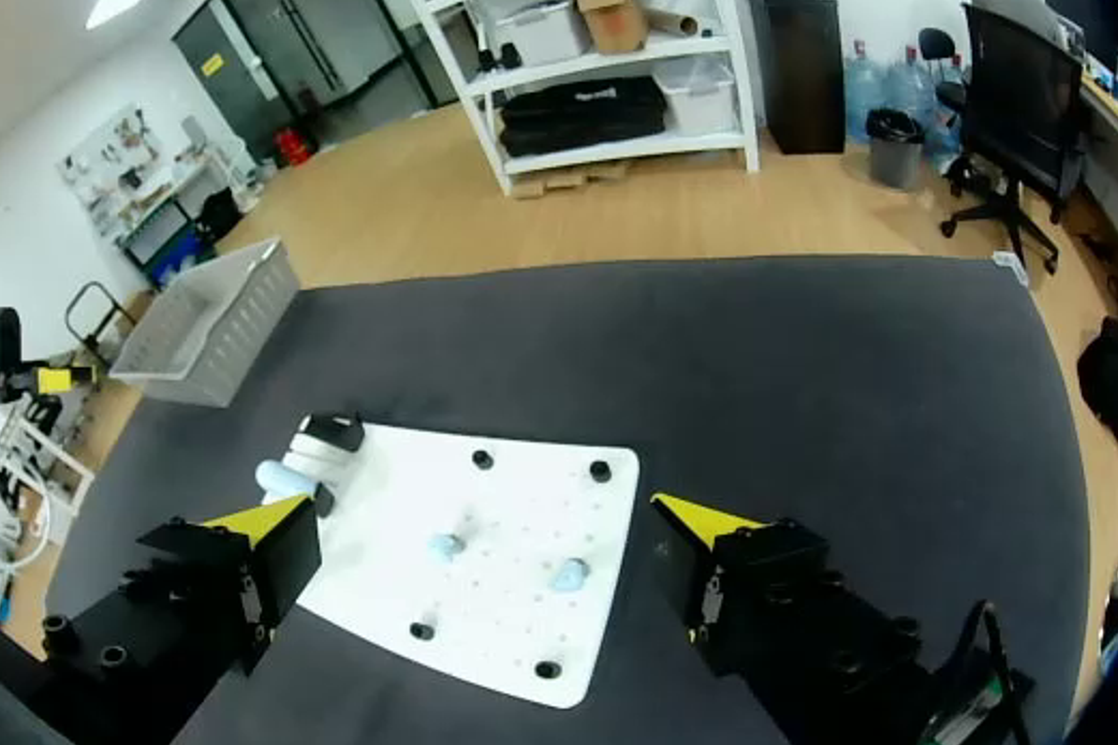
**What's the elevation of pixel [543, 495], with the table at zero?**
About 0.0 inches.

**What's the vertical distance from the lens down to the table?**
About 10.2 inches.

